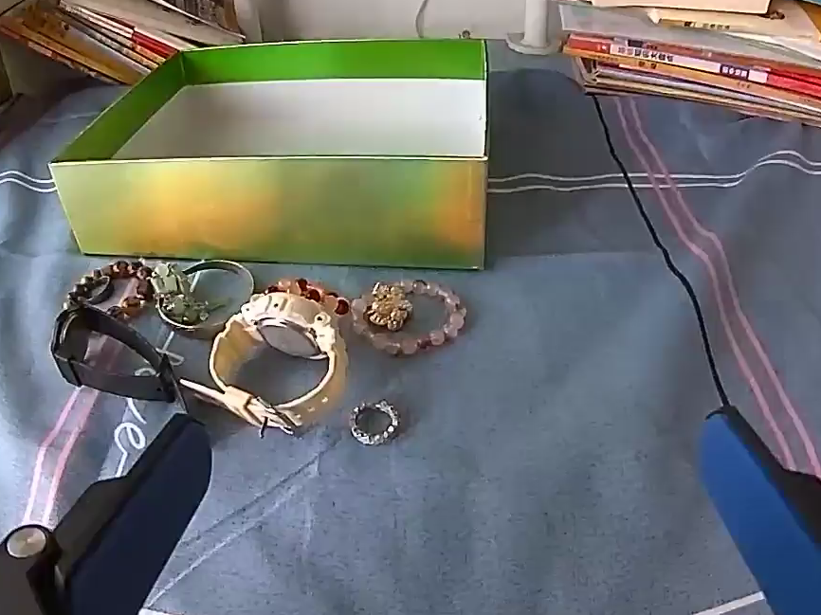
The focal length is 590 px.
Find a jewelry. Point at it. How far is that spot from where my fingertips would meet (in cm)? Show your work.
Where the fingertips would meet: pixel (462, 410), depth ≈ 12.9 cm
Jewelry: pixel (452, 323), depth ≈ 30.2 cm
Forward = object depth - fingertip depth = 30.2 - 12.9 = 17.3 cm
Right of the fingertips ≈ -0.4 cm
Down from the fingertips ≈ 0.2 cm
Total distance = √(forward² + right² + down²) = √(17.3² + (-0.4)² + 0.2²) = 17.3 cm
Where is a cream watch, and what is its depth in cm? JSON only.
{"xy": [288, 323], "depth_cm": 25.9}
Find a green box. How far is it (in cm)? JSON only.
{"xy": [368, 131], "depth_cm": 47.1}
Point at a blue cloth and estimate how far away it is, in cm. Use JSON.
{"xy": [520, 585], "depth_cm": 19.4}
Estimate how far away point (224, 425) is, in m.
0.249
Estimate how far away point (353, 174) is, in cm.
30.0
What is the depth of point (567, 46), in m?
0.546
